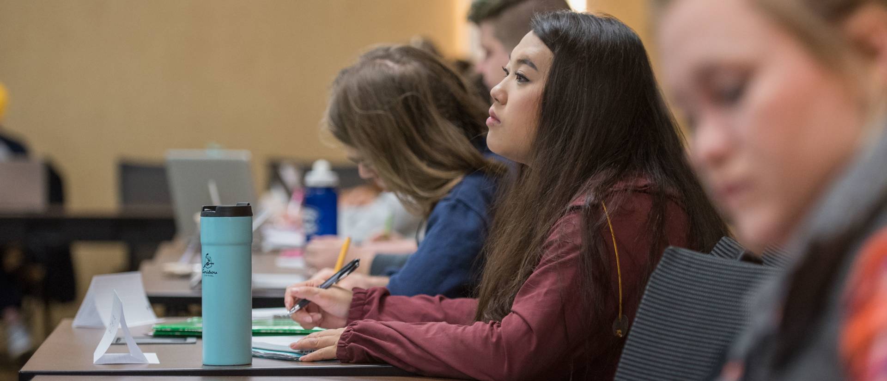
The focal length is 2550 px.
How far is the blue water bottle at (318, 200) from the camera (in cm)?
520.5
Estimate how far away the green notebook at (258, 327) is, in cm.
356.1
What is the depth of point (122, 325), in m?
3.353
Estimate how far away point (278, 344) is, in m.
3.471
